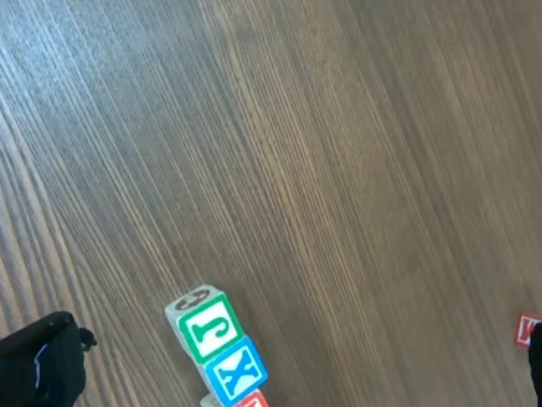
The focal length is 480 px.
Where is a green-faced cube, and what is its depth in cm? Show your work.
Position in the image: (201, 316)
Opposite edges: (188, 293), (221, 352)
Span in the image = √((221 − 188)² + (352 − 293)²) = 68 px
True span ≈ 3.8 cm
Distance from the camera = focal length × true span ÷ span in the image = 480 × 3.8 ÷ 68 = 26.8 cm
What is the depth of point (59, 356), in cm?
8.7
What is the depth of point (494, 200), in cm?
42.3
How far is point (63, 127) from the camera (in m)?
0.255
